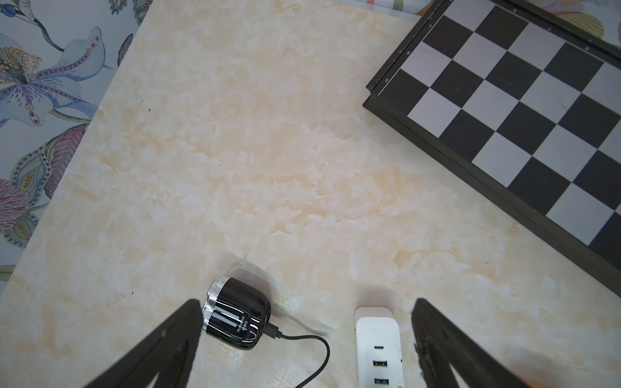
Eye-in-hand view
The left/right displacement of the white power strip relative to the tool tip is 0.066 m right.
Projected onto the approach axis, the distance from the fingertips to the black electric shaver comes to 0.084 m.
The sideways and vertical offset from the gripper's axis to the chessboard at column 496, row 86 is 0.182 m right and 0.076 m up.
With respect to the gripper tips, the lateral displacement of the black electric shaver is 0.073 m left.
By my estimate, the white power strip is 0.203 m from the camera.
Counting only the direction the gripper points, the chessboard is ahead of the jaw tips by 0.165 m.
